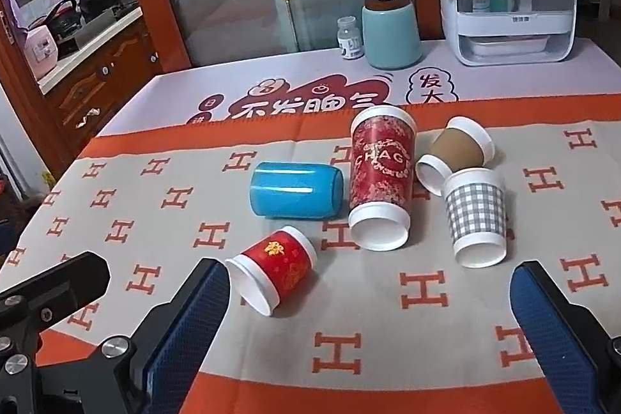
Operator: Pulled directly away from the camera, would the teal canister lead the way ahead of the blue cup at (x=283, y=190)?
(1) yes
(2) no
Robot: (1)
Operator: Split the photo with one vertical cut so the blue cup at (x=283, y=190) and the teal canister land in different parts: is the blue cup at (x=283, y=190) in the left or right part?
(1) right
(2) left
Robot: (2)
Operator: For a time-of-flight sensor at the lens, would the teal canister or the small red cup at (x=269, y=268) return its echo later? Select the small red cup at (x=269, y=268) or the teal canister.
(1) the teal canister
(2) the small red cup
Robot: (1)
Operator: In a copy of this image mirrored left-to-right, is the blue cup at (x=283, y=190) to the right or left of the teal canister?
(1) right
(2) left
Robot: (1)
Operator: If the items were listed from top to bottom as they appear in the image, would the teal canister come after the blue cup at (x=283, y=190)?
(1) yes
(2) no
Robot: (2)
